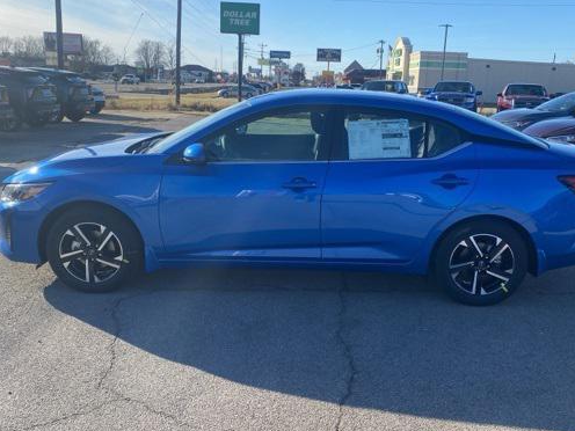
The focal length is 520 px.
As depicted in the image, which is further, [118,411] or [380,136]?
[380,136]

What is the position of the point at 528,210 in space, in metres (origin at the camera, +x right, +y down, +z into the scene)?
(1.81, -0.04, 3.87)

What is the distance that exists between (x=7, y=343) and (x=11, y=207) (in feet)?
3.74

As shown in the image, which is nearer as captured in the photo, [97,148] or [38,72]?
[97,148]

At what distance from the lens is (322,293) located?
431cm

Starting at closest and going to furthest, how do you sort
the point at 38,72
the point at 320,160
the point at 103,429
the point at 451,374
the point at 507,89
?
the point at 103,429, the point at 451,374, the point at 320,160, the point at 38,72, the point at 507,89

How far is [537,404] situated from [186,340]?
86.2 inches

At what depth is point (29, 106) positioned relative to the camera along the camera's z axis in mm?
15122

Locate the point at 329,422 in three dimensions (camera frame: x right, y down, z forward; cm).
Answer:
(22, 108, 277)

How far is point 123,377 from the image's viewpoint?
316 centimetres

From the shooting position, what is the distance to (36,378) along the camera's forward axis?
314 cm

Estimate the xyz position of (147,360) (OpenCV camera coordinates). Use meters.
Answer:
(-0.87, 0.91, 3.34)

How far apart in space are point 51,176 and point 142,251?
89 centimetres

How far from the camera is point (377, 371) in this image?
3231 mm

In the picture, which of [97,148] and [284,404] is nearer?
[284,404]

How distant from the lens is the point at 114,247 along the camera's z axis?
13.5ft

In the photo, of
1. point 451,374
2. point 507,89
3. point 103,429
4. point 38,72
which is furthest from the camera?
point 507,89

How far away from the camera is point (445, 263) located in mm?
4017

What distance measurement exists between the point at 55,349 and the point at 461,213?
116 inches

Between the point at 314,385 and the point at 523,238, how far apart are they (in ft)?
6.78

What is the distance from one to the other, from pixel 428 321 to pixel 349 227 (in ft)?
2.95

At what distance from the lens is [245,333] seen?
3676 millimetres

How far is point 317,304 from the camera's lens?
4.12 meters
